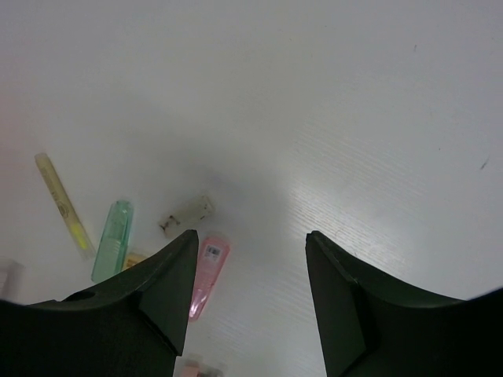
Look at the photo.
The side-to-side move that centers the gripper on the pink stub located at 214,251 is 1.5 inches left.
For the fingertips to be even with the pink stub located at 214,251, the arm must advance 2.8 inches.
